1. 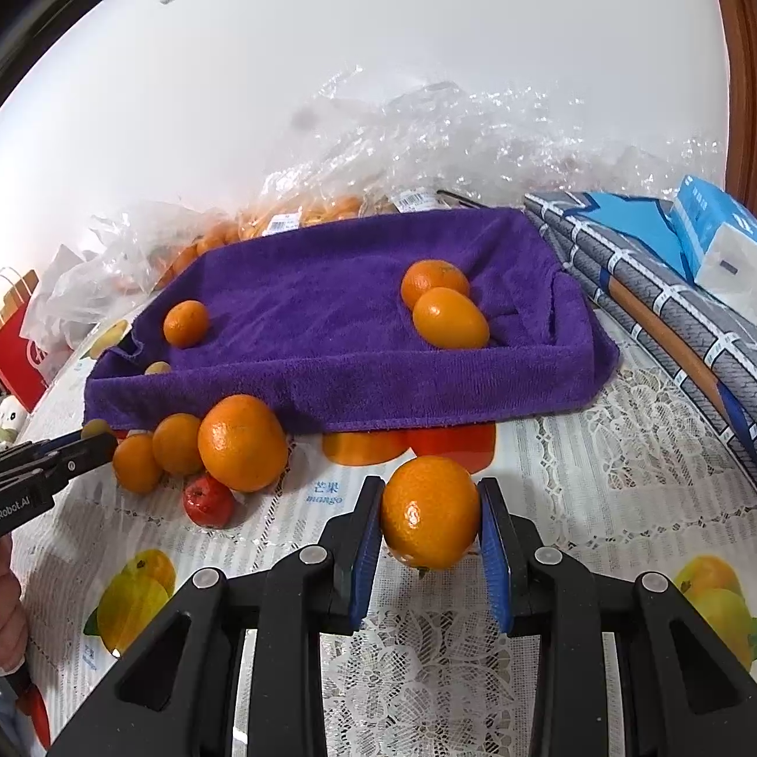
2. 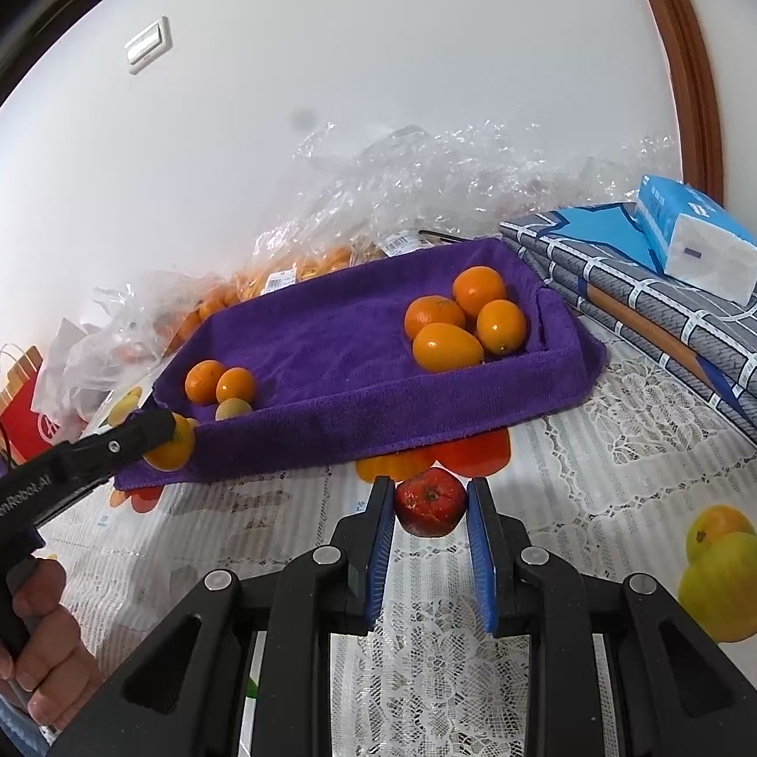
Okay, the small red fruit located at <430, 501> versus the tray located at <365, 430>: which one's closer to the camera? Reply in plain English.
Depth-wise, of the small red fruit located at <430, 501> and the tray located at <365, 430>, the nearer is the small red fruit.
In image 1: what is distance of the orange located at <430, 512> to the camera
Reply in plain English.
The image puts the orange located at <430, 512> at a depth of 93 mm.
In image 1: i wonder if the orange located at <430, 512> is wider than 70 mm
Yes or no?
No.
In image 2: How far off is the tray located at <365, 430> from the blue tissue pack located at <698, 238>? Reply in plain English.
The Euclidean distance from the blue tissue pack located at <698, 238> to the tray located at <365, 430> measures 267 mm.
